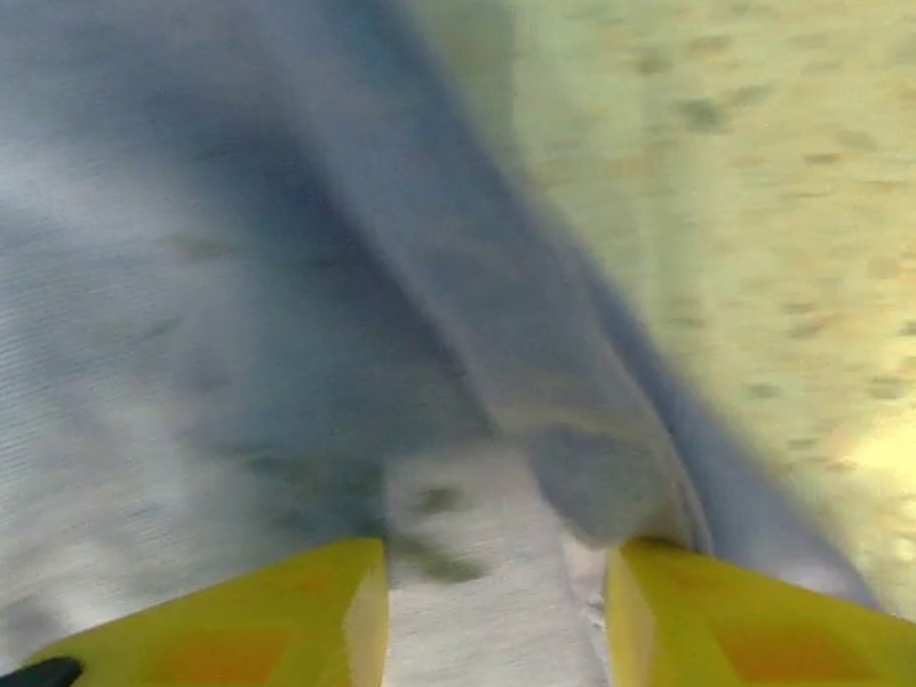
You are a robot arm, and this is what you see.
<question>What is the lateral distance, with direction, from the gripper tips to the lightly wrinkled cloth located at (178, 277), in cm? Positive means left.</question>
<answer>3.6</answer>
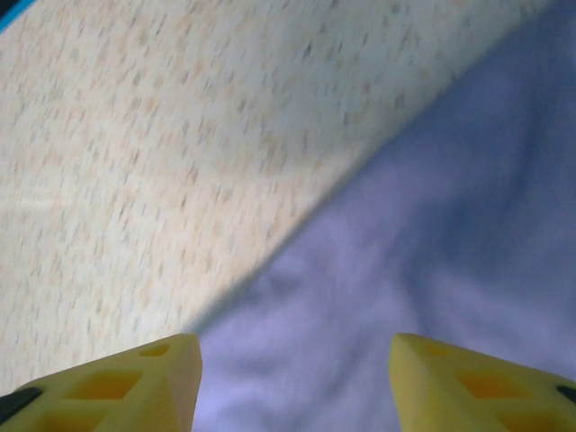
<question>What is the lateral distance, with direction, from the gripper tips to the cloth located at (446, 242), in cm? Positive means left.</question>
<answer>-4.8</answer>
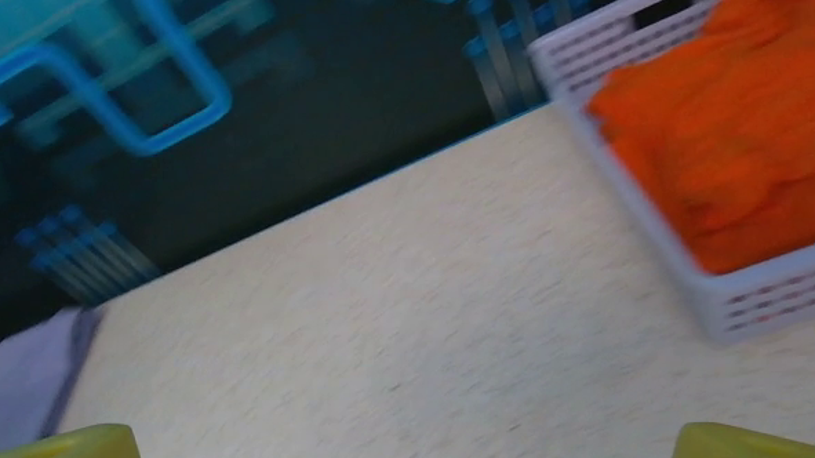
<question>What is the lateral distance, with direction, from the gripper tips to the cloth located at (720, 124), in cm? Count left as positive.</question>
<answer>-25.1</answer>
